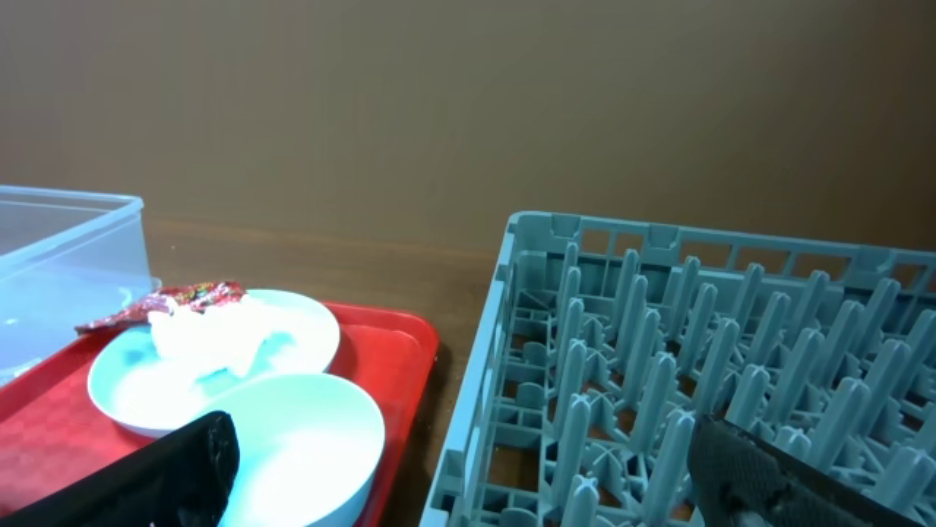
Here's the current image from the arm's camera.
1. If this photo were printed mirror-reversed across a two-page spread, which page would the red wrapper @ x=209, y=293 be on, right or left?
right
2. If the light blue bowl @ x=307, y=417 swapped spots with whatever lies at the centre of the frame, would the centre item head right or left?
left
